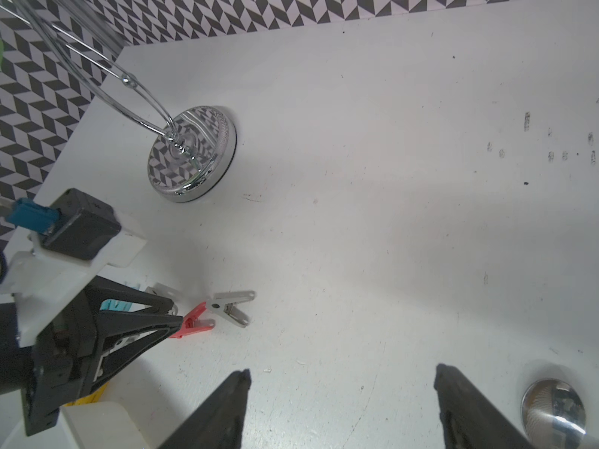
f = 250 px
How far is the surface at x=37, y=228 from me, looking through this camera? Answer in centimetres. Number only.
16.7
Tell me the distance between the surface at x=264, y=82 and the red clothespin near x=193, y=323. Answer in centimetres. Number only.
33.5
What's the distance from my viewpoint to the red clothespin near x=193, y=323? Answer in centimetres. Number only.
29.2
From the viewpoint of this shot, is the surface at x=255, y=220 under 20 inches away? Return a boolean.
True
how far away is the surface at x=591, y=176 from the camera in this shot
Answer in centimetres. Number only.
20.4
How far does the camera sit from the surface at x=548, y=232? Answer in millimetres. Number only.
202
